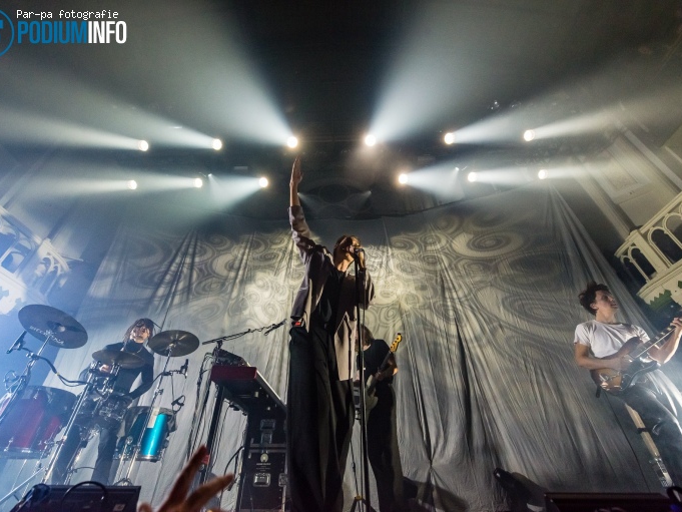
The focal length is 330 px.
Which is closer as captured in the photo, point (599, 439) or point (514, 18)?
point (599, 439)

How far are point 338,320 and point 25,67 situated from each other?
6.82 m

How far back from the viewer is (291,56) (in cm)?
617

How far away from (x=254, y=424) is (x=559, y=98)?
286 inches

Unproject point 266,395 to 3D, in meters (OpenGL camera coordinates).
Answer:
(-0.59, -1.10, -2.60)

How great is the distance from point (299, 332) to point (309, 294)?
25 centimetres

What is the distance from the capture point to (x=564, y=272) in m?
4.61

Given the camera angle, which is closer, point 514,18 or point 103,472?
point 103,472

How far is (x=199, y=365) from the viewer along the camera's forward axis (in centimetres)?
391

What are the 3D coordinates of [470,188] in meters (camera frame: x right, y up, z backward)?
(2.62, 1.36, -6.70)

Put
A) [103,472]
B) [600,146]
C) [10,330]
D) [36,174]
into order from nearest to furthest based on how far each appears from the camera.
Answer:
[103,472] < [10,330] < [36,174] < [600,146]

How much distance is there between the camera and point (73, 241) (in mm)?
5328

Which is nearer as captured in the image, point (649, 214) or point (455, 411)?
point (455, 411)

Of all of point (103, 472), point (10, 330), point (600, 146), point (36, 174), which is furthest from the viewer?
point (600, 146)

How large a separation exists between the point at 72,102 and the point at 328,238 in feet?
16.7

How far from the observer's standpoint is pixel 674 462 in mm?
2826

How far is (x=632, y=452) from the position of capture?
3.07 metres

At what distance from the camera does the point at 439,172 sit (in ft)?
21.9

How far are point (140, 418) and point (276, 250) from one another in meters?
2.98

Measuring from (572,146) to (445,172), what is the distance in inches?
87.4

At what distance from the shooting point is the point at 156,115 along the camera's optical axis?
19.7 ft

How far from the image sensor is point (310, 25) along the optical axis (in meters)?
5.93

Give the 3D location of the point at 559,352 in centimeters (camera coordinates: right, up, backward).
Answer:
(256, -113, -388)
